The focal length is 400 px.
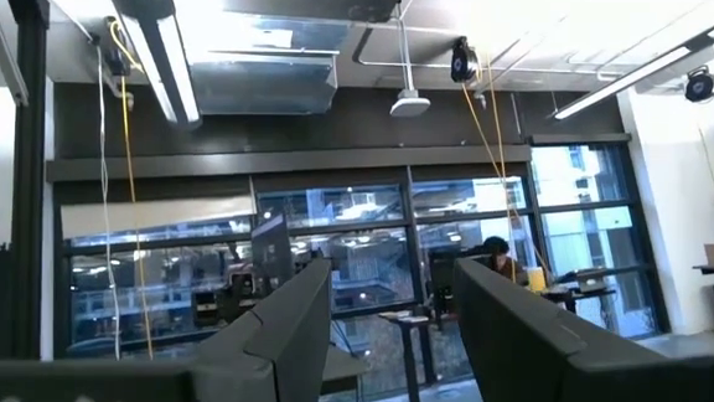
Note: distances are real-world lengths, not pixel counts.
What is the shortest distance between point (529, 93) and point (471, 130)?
92.3 cm

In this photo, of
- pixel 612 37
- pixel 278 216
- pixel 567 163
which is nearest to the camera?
pixel 278 216

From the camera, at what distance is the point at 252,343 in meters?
0.062

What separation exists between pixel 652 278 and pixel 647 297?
0.755 ft

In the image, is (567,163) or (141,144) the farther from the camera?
(567,163)

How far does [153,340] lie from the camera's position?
129.44 inches

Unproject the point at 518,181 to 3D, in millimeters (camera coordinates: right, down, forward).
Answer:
(1796, -213, 4445)

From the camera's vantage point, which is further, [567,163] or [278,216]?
[567,163]

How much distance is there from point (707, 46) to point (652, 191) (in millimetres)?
1672

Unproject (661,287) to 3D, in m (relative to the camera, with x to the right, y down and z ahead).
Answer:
(3.462, 0.980, 4.490)

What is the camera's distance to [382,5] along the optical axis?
8.101 feet

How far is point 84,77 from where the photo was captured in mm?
3477

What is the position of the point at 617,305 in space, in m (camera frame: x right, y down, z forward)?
(2.904, 1.165, 4.400)

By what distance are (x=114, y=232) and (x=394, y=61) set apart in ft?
9.500

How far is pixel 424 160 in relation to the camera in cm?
414.5

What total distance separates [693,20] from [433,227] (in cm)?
300.7

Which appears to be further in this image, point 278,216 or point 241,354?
point 278,216

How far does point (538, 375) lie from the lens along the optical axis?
0.211ft

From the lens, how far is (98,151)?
342.6cm

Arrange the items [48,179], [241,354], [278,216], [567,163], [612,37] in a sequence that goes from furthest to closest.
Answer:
[567,163]
[612,37]
[48,179]
[278,216]
[241,354]

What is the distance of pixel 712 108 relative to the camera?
475.8 centimetres

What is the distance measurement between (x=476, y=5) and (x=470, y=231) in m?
2.131

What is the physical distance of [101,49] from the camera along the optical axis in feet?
10.268
